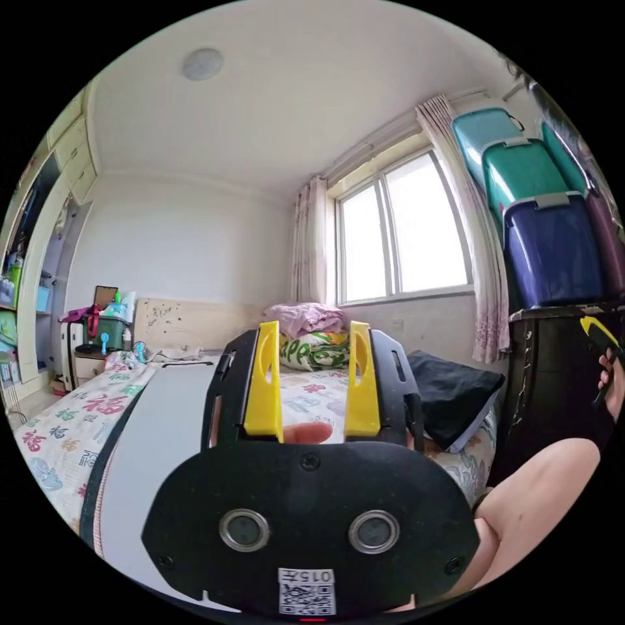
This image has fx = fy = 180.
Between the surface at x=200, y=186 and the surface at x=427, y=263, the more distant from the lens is the surface at x=200, y=186.
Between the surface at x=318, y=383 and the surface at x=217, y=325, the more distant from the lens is the surface at x=217, y=325.
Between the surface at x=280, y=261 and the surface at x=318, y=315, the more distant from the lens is the surface at x=280, y=261.
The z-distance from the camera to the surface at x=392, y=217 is 169 cm.
